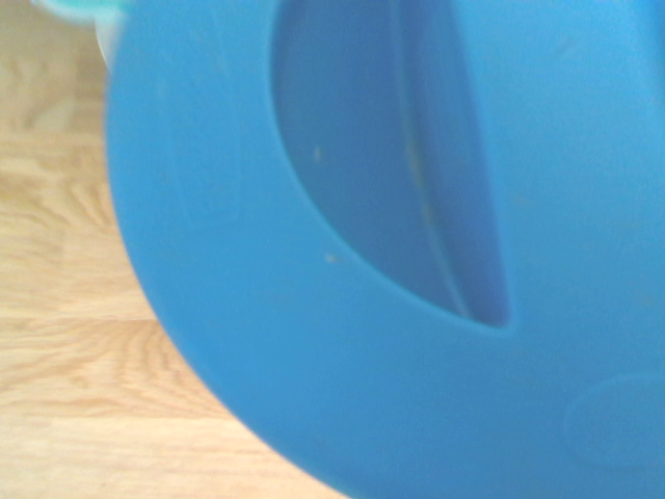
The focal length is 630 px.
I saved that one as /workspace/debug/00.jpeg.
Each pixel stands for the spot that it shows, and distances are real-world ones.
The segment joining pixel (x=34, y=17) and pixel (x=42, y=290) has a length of 0.156 m.
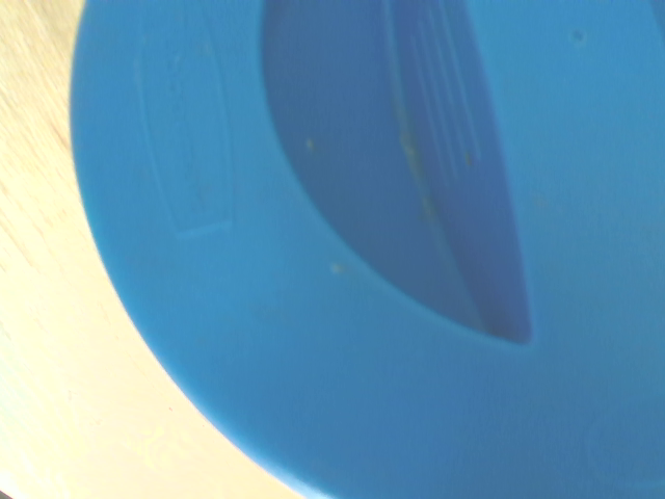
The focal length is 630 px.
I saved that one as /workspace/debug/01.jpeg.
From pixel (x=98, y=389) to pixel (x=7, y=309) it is 0.108 m.
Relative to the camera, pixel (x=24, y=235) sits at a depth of 0.358 m.
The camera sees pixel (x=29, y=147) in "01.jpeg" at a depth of 0.322 m.
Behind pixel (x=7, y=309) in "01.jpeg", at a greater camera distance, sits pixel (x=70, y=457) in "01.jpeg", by 0.135 m.
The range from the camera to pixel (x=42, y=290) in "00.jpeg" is 0.343 m.
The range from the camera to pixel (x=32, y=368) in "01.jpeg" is 0.439 m.
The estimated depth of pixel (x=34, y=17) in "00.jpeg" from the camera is 0.361 m.
